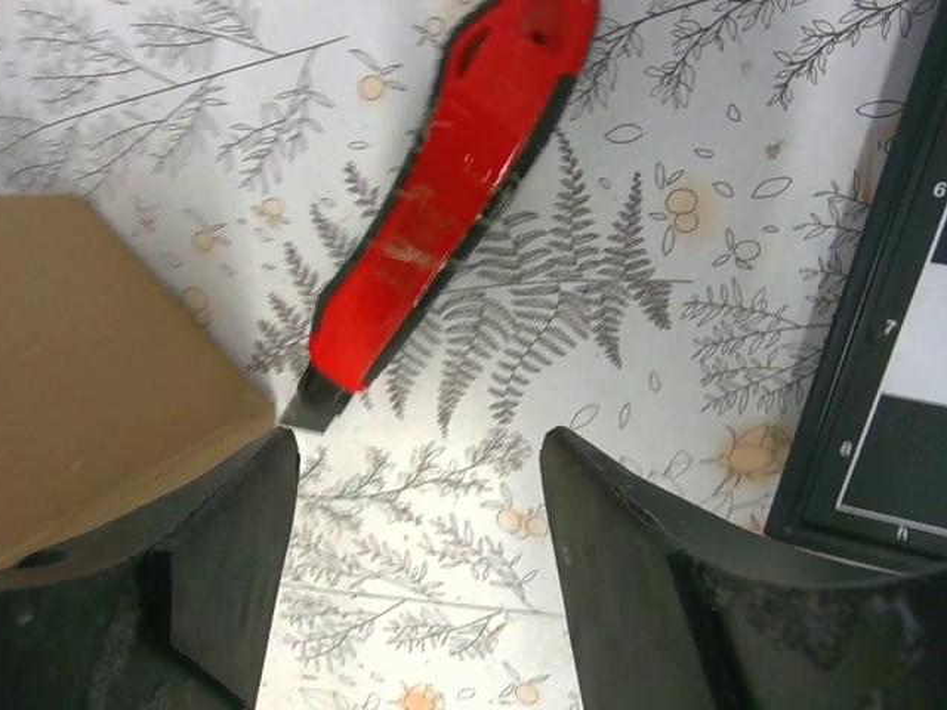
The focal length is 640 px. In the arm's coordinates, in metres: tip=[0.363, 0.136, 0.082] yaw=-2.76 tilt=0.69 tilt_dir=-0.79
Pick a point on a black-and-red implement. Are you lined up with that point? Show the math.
Black-and-red implement: at (518, 45)
Where the gripper would land if lowered straight down: (492, 358)
Offset right in the image ≈ 0.011 m
Offset up in the image ≈ 0.096 m
Image right, in the arm's axes = (cos(yaw), sin(yaw)) = (cos(-2.76), sin(-2.76)) = (-0.928, -0.372)
Image up, in the arm's axes = (-sin(yaw), cos(yaw)) = (0.372, -0.928)
Move = offset right × image right + offset up × image up = 0.011 × (-0.928, -0.372) + 0.096 × (0.372, -0.928) = (0.026, -0.093) m
New position = tip + move = (0.363, 0.136) + (0.026, -0.093) = (0.389, 0.043) m
Length of the move = √(0.026² + (-0.093)²) = 0.097 m
Lined up (within 0.02 m)? 0.097 ≥ 0.02, so no
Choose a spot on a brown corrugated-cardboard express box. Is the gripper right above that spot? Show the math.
Brown corrugated-cardboard express box: at (17, 392)
Where the gripper would land if lowered straight down: (492, 358)
Offset right in the image ≈ -0.115 m
Offset up in the image ≈ 0.004 m
Image right, in the arm's axes = (cos(yaw), sin(yaw)) = (cos(-2.76), sin(-2.76)) = (-0.928, -0.372)
Image up, in the arm's axes = (-sin(yaw), cos(yaw)) = (0.372, -0.928)
Move = offset right × image right + offset up × image up = -0.115 × (-0.928, -0.372) + 0.004 × (0.372, -0.928) = (0.108, 0.039) m
New position = tip + move = (0.363, 0.136) + (0.108, 0.039) = (0.471, 0.175) m
Length of the move = √(0.108² + 0.039²) = 0.115 m
Lined up (within 0.02 m)? 0.115 ≥ 0.02, so no
